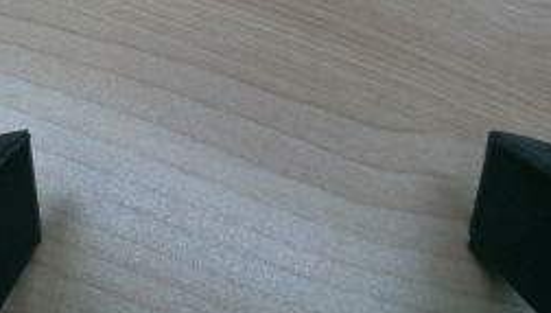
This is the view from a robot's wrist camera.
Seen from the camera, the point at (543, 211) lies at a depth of 3 inches.
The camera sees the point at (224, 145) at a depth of 4 inches.
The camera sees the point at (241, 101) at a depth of 4 inches.
